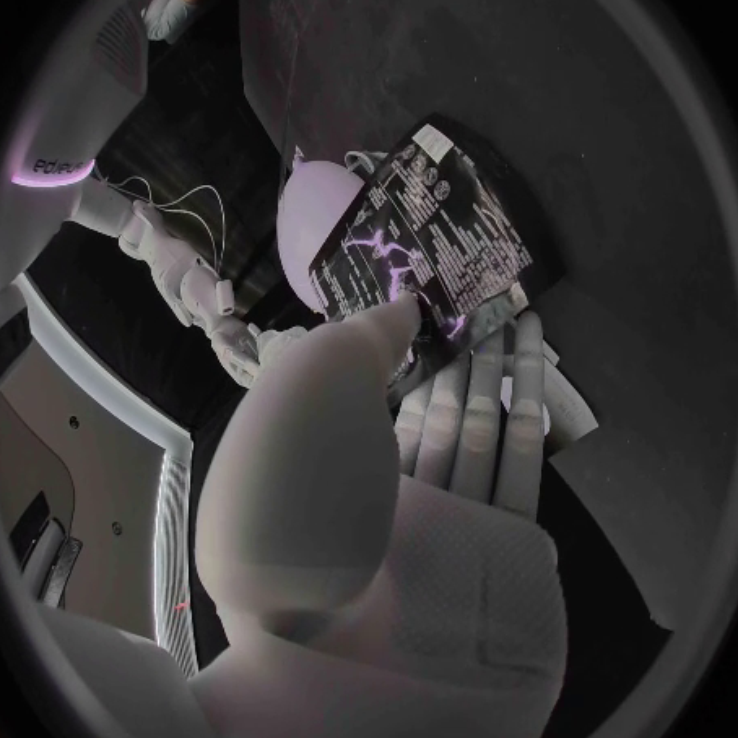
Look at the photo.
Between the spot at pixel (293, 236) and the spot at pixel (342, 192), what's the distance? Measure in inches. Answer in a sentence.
The estimated distance from the spot at pixel (342, 192) to the spot at pixel (293, 236) is 2.9 in.

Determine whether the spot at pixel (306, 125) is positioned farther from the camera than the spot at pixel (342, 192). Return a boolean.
true

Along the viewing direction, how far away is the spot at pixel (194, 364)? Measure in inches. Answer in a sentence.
The spot at pixel (194, 364) appears at a camera distance of 48.0 in.

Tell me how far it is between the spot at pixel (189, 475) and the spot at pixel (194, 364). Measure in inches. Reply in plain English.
Straight-line distance, the spot at pixel (189, 475) to the spot at pixel (194, 364): 24.9 in.

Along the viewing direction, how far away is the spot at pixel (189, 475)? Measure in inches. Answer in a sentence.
From where the picture was taken, the spot at pixel (189, 475) is about 46.2 in away.

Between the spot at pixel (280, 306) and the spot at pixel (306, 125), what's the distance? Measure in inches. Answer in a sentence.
The straight-line distance between the spot at pixel (280, 306) and the spot at pixel (306, 125) is 46.0 in.

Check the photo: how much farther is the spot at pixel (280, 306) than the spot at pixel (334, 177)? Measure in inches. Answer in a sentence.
The distance from the camera to the spot at pixel (280, 306) exceeds that to the spot at pixel (334, 177) by 44.8 in.

